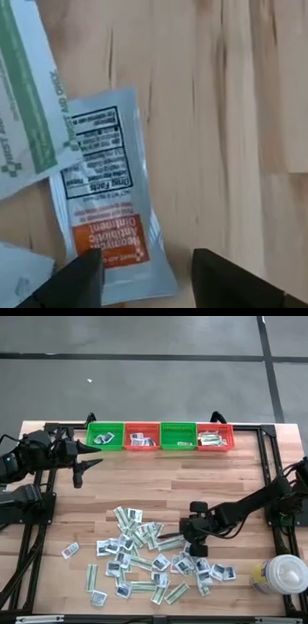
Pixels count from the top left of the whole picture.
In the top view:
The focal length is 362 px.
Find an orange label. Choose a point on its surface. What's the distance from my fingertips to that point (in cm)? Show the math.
Where the fingertips would meet: pixel (151, 261), depth ≈ 10.9 cm
Orange label: pixel (113, 240), depth ≈ 9.2 cm
Forward = object depth − fingertip depth = 9.2 − 10.9 = -1.7 cm
Right of the fingertips ≈ -1.2 cm
Down from the fingertips ≈ -0.8 cm
Straight-line distance = √(forward² + right² + down²) = √((-1.7)² + (-1.2)² + (-0.8)²) = 2.2 cm
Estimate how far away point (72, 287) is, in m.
0.078
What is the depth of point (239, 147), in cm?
9.4
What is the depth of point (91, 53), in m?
0.091
